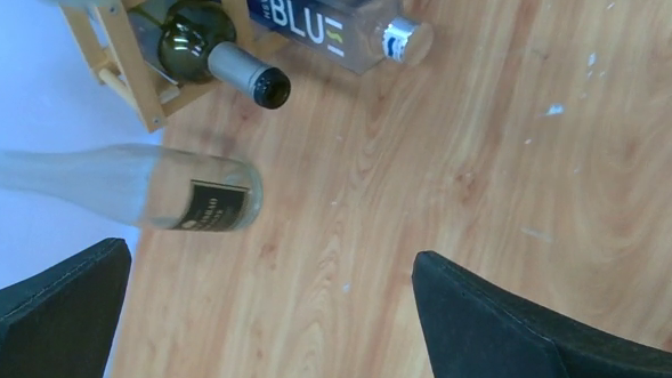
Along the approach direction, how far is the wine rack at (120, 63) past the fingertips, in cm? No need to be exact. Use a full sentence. In the pointing direction, the distance still to close between the jaws and the wine rack at (120, 63) is 24 cm.
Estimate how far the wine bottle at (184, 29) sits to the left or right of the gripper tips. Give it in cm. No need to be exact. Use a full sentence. Measured left/right from the fingertips, the wine bottle at (184, 29) sits 8 cm to the left.
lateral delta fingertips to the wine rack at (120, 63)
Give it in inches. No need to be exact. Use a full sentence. With respect to the gripper tips, the lateral displacement of the wine rack at (120, 63) is 5 in to the left.
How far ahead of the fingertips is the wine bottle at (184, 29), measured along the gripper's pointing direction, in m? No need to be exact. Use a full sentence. Moving straight along its axis, the tool tip reaches the level of the wine bottle at (184, 29) after 0.27 m.
